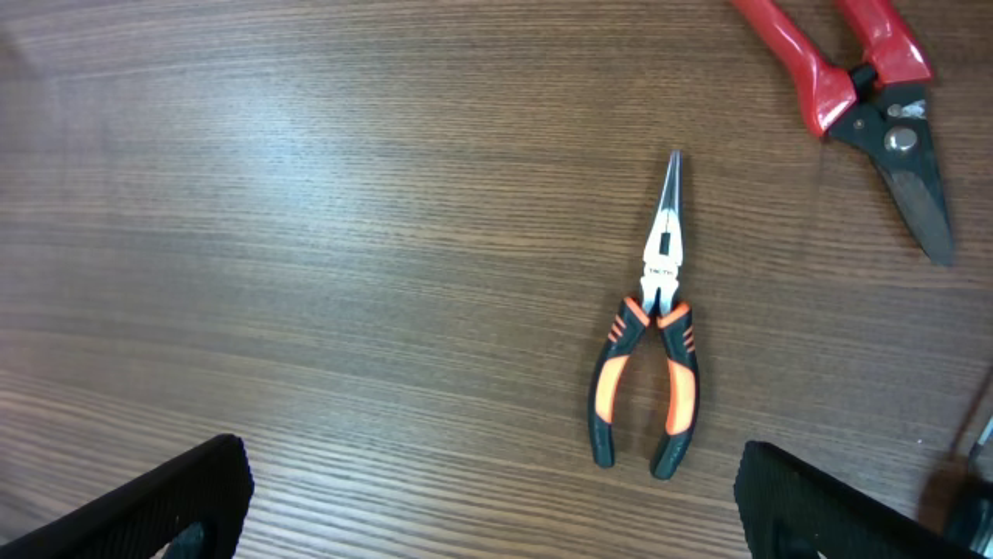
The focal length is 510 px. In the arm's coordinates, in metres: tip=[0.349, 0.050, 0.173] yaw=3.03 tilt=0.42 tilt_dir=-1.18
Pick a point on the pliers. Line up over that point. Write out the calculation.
Pliers: at (680, 339)
Going straight down, the gripper lands at: (565, 322)
Error right in the image ≈ 0.058 m
Error up in the image ≈ -0.004 m
Image right, in the arm's axes = (cos(yaw), sin(yaw)) = (cos(3.03), sin(3.03)) = (-0.994, 0.111)
Image up, in the arm's axes = (-sin(yaw), cos(yaw)) = (-0.111, -0.994)
Move = error right × image right + error up × image up = 0.058 × (-0.994, 0.111) + (-0.004) × (-0.111, -0.994) = (-0.057, 0.010) m
Target = tip + move = (0.349, 0.050) + (-0.057, 0.010) = (0.292, 0.060) m
Distance to move = √((-0.057)² + 0.010²) = 0.058 m
Lined up before the move (within 0.02 m)? 0.058 ≥ 0.02, so no
